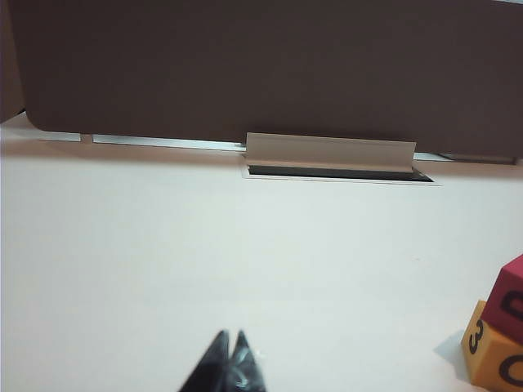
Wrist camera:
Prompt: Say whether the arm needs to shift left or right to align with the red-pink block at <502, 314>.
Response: right

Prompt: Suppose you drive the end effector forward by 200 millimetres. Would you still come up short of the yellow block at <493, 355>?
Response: No.

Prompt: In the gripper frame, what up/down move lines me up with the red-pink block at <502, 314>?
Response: The gripper should go 143 millimetres down.

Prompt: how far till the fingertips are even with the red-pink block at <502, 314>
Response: I'd say 149 millimetres.

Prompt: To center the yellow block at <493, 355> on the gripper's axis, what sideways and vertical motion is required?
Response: The gripper should go 185 millimetres right and 172 millimetres down.

